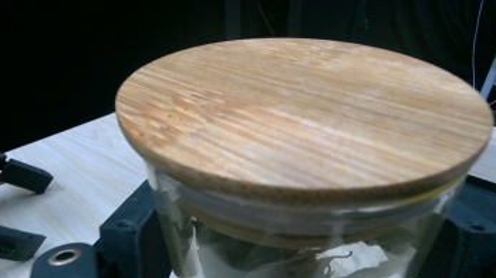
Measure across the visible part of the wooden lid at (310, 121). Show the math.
True size ≈ 6.6 cm
Opposite edges: (120, 121), (492, 121)
Size in the image = 492 - 120 = 372 px
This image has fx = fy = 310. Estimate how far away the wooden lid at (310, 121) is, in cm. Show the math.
Distance from the camera = focal length · true size / size in the image = 310 · 6.6 / 372 = 5.5 cm
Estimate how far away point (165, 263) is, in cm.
8.0
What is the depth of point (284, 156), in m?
0.045
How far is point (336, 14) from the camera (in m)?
1.540
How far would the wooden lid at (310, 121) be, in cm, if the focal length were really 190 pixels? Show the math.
Distance from the camera = focal length · true size / size in the image = 190 · 6.6 / 372 = 3.4 cm
